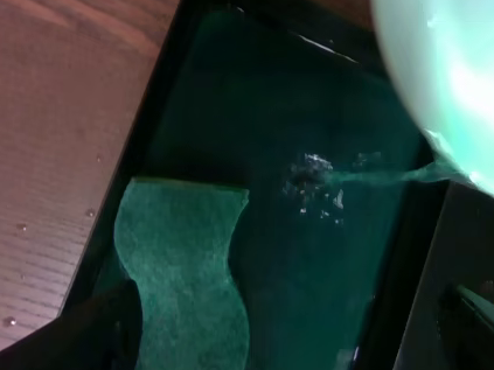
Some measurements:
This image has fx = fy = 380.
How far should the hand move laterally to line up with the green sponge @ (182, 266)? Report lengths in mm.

left 59 millimeters

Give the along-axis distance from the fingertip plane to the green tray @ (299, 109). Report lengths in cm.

17.5 centimeters

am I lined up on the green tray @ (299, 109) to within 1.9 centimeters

yes

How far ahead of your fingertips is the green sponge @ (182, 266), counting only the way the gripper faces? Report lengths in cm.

9.5 centimeters

